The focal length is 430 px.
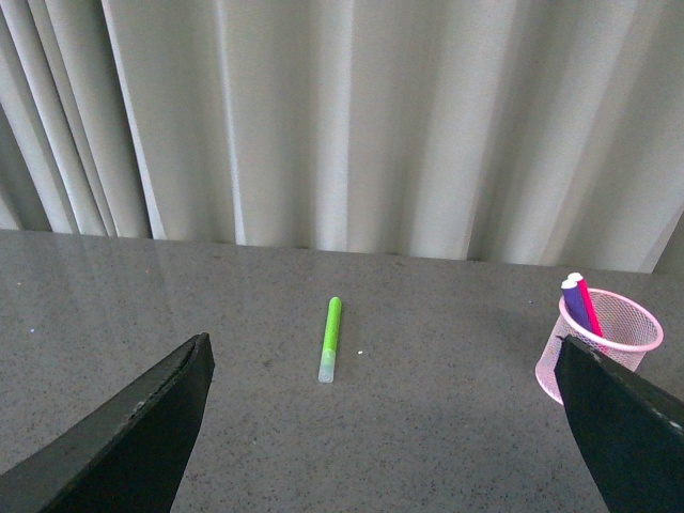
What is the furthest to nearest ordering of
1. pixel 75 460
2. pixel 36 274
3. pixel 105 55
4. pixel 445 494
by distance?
pixel 36 274
pixel 105 55
pixel 445 494
pixel 75 460

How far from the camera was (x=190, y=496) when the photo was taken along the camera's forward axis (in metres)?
0.339

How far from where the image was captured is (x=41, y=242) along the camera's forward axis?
686 mm

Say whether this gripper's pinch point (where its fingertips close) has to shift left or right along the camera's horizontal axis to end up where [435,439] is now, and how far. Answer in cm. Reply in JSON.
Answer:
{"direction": "right", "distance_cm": 7.9}

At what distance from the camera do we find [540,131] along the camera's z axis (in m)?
0.588

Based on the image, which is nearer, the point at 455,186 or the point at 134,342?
the point at 134,342

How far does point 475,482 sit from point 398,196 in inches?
16.27

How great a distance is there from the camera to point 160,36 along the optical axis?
535 millimetres

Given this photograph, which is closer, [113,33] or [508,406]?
[508,406]

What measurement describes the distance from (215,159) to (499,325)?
46.7 cm

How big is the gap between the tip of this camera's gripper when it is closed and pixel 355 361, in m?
0.389

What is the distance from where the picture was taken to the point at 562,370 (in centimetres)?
9.9

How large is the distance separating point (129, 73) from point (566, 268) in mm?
696

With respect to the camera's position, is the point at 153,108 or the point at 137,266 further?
the point at 137,266

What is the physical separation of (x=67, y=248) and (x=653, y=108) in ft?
2.889

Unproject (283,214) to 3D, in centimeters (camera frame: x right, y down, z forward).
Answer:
(-9.1, -7.7, 67.8)

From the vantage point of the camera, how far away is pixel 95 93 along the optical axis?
56.5cm

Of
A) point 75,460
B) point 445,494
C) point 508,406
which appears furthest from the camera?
point 508,406

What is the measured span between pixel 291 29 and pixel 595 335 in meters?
0.491

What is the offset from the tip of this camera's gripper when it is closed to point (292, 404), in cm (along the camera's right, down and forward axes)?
(-5.8, 12.0, 32.2)

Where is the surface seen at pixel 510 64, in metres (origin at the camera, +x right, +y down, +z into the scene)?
(0.212, -0.248, 0.531)

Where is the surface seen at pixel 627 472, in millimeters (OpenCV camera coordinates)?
(53, 39, 79)

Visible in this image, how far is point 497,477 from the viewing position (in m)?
0.366

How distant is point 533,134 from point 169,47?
504 millimetres

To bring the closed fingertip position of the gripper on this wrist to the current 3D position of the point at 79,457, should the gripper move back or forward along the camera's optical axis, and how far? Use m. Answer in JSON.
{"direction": "back", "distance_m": 0.040}

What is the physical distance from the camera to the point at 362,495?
0.346 metres

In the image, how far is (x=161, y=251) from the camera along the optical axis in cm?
67.6
